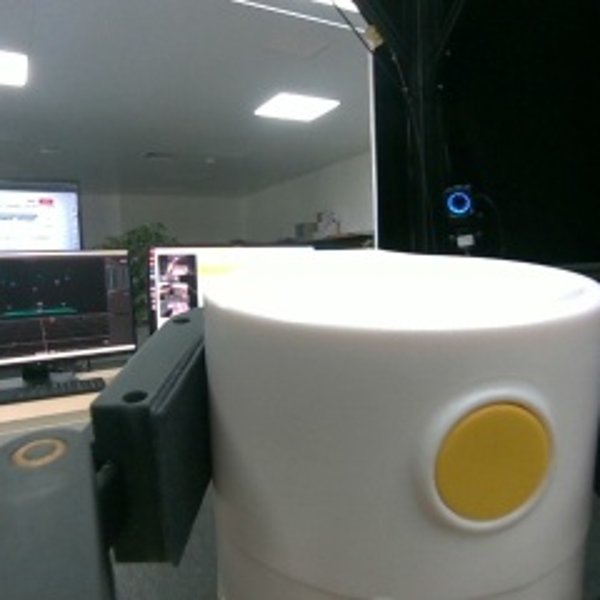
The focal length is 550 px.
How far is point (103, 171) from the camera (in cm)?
540.3
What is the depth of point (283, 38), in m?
3.339
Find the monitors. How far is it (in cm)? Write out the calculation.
Pixel: (23, 306)
Edges: (17, 254), (26, 363)
Apparent size = √((26 - 17)² + (363 - 254)²) = 109 px
Actual size ≈ 32.3 cm
Distance from the camera = focal length × actual size / apparent size = 550 × 32.3 / 109 = 163.0 cm
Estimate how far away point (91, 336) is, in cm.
167.0
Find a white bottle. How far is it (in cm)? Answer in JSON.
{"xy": [393, 423], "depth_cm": 6.3}
